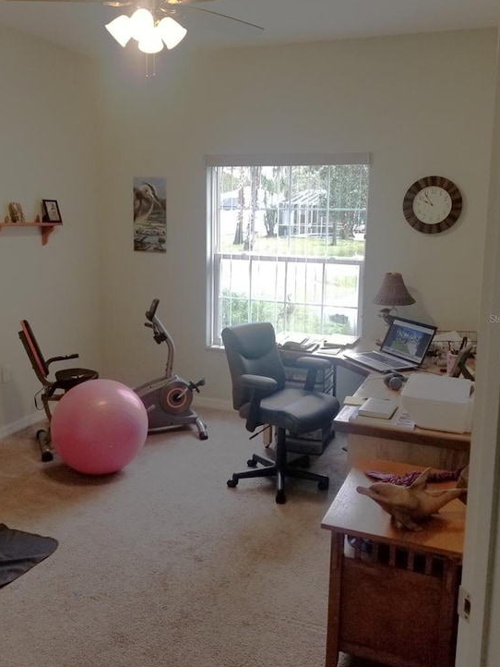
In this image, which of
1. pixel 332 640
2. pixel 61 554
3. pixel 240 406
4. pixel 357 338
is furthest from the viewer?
pixel 357 338

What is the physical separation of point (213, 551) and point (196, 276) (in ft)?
8.08

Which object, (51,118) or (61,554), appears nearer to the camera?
(61,554)

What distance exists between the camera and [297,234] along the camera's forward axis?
454cm

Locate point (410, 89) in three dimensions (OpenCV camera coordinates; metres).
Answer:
(1.08, -1.63, 4.01)

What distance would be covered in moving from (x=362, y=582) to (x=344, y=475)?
170 cm

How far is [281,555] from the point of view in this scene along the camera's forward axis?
2.89 meters

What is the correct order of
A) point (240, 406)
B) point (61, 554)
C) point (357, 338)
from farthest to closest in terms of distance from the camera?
point (357, 338)
point (240, 406)
point (61, 554)

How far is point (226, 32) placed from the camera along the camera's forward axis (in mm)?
3058

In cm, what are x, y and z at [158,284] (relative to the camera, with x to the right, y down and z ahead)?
(-76, -40, 498)

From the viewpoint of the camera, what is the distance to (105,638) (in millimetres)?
2333

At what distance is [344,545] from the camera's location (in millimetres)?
2095

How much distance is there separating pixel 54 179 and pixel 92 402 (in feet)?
6.54

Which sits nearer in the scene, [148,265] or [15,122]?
[15,122]

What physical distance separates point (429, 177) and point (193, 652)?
3183 mm

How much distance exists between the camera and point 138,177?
488 cm

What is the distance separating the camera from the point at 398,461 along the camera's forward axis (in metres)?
2.54

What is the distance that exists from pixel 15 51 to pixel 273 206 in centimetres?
208

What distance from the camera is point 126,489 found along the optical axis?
3.52 m

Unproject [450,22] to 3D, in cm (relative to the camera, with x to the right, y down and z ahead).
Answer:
(123, -191, 368)

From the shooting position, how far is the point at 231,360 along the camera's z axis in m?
3.57

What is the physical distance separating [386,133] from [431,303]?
1207 millimetres

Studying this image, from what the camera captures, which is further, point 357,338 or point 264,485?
point 357,338
